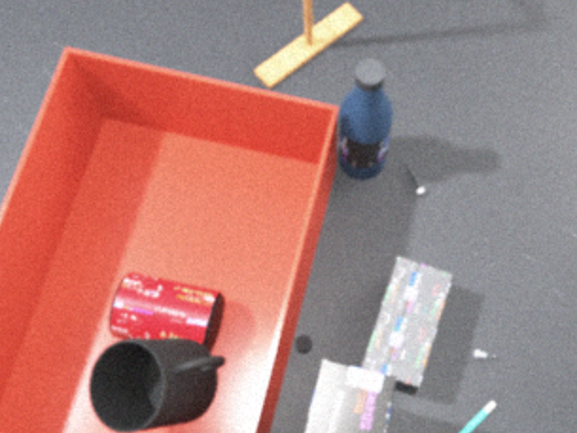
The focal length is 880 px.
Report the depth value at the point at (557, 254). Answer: 106.0 cm
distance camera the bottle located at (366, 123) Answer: 95.8 cm
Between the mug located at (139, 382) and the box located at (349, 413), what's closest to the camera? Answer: the box
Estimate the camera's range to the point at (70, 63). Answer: 99.6 cm
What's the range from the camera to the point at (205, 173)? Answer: 111.1 cm
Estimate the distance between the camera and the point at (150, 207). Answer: 110.0 cm
